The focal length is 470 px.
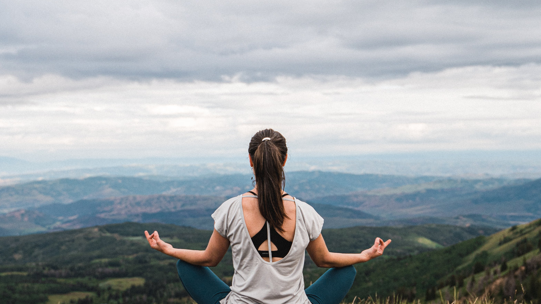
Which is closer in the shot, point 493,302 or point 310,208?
point 310,208

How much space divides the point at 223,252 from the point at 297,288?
1.02 metres

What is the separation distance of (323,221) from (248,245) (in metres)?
1.13

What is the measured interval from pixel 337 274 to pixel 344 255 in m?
0.31

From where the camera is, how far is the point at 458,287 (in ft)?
230

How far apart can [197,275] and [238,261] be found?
77cm

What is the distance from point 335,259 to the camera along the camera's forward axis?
21.5 ft

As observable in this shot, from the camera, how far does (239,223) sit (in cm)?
586

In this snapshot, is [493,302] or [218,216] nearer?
[218,216]

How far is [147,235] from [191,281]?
3.47 feet

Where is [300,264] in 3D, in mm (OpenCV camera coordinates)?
(383, 1456, 6222)

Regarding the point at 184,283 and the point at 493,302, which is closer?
the point at 184,283

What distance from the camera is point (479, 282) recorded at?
63216mm

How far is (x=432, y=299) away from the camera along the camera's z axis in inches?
2500

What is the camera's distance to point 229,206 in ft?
19.7

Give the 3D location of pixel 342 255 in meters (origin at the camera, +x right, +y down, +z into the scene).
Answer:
(1.00, 1.45, 6.74)

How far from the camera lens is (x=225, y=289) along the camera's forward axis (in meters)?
6.60

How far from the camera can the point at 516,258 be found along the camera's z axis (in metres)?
68.1

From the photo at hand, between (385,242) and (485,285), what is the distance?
61.1 meters

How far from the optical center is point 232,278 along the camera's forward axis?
253 inches

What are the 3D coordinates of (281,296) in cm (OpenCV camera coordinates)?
(13, 176, 587)
